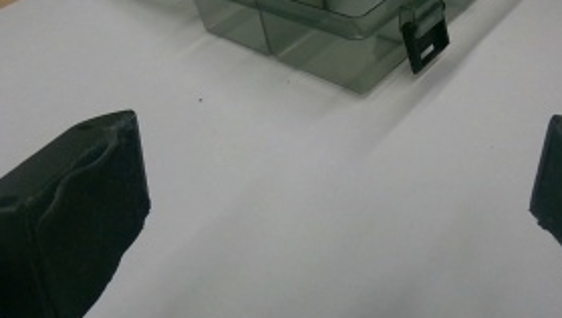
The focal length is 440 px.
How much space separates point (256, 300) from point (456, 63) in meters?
0.150

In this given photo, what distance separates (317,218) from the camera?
0.539 feet

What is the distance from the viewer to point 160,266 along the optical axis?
0.163 metres

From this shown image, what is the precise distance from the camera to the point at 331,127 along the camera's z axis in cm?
19.7

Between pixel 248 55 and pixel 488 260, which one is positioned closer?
pixel 488 260

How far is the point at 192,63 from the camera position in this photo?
0.839 ft

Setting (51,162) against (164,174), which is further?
(164,174)

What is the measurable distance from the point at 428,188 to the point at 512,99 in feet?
0.212

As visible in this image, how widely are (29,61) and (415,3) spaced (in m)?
0.248

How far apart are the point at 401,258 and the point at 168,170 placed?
0.355 ft

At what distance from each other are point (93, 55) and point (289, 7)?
0.491 ft

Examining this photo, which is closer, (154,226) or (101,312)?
(101,312)

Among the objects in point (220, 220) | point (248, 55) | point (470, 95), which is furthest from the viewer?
point (248, 55)

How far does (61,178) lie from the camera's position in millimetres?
69

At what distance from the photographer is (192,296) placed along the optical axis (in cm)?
15.2

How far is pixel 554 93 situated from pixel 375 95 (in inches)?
3.10

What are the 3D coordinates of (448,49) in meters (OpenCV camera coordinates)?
(0.087, -0.057, 0.221)

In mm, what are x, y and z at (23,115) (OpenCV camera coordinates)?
(-142, -24, 250)

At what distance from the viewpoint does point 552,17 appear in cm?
22.4

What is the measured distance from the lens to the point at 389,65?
0.677 ft

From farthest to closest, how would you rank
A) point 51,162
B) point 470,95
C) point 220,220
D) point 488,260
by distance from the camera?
point 470,95
point 220,220
point 488,260
point 51,162

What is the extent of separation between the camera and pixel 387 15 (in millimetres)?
181

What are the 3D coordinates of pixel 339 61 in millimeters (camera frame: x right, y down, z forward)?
(27, -45, 201)
